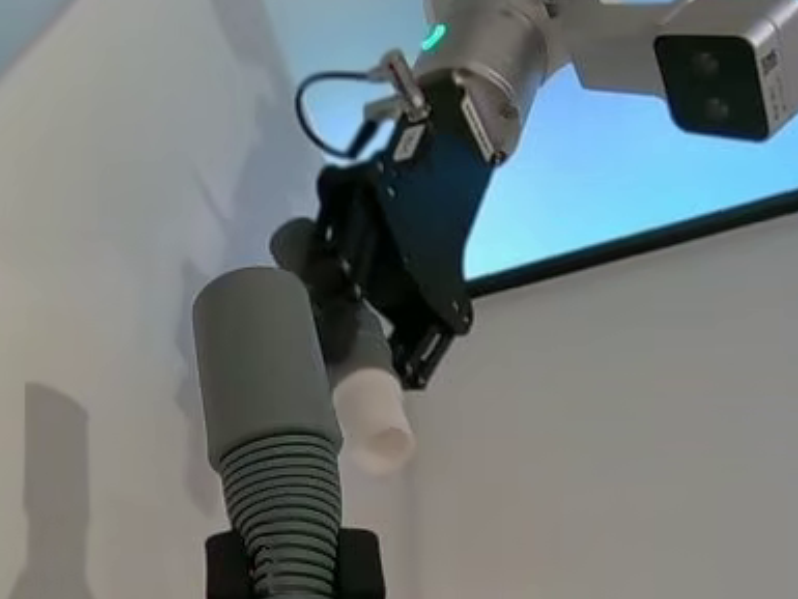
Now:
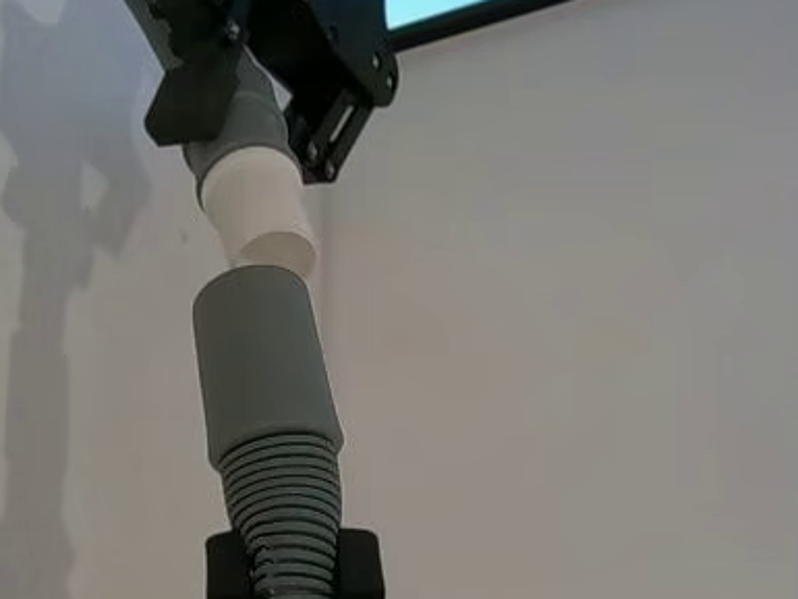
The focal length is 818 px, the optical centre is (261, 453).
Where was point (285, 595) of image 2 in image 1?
moved
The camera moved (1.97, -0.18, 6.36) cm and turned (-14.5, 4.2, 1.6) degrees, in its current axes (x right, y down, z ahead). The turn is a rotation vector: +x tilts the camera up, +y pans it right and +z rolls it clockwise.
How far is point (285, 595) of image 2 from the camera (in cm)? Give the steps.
Match in image 1: it moved, so can't triangulate
Depth ≈ 16.0 cm
